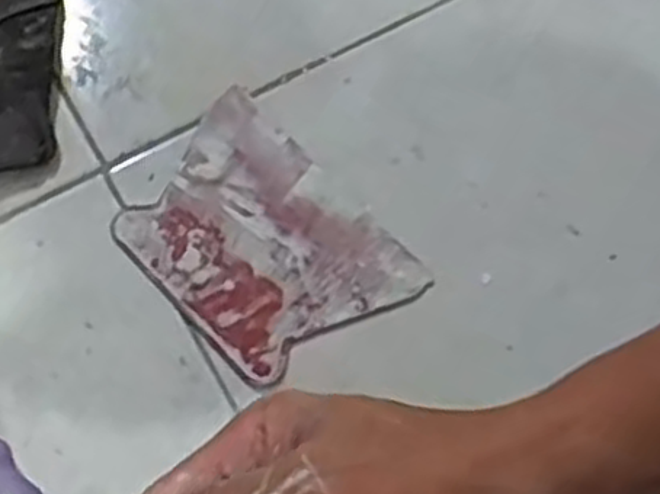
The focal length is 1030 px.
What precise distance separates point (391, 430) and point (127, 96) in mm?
412

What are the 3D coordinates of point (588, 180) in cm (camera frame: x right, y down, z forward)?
(15.7, -4.1, 64.0)

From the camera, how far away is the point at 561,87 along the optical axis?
2.170 feet

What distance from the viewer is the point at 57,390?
0.583 m

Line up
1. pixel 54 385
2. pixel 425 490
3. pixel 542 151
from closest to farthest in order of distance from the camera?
pixel 425 490 → pixel 54 385 → pixel 542 151

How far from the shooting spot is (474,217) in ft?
2.067

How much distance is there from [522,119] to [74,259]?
0.289 meters

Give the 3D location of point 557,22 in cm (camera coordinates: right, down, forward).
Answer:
(14.6, -14.5, 67.3)

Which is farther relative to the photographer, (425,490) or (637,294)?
(637,294)

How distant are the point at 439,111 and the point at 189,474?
384 mm

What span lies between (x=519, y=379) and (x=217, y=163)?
0.221 meters

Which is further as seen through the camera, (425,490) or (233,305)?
(233,305)

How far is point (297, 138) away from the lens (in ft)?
2.094

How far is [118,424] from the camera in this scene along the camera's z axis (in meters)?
0.579

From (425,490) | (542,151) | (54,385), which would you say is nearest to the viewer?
(425,490)

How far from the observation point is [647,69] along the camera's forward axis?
26.44 inches

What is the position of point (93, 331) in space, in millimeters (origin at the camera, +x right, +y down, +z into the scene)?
(-138, 50, 594)

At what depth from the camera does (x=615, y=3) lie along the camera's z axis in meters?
0.684

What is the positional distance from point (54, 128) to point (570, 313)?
33.1cm

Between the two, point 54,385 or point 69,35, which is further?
point 69,35

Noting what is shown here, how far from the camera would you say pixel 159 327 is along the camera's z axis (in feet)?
1.951

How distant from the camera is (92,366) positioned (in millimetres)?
588

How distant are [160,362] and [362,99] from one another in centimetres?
20.6
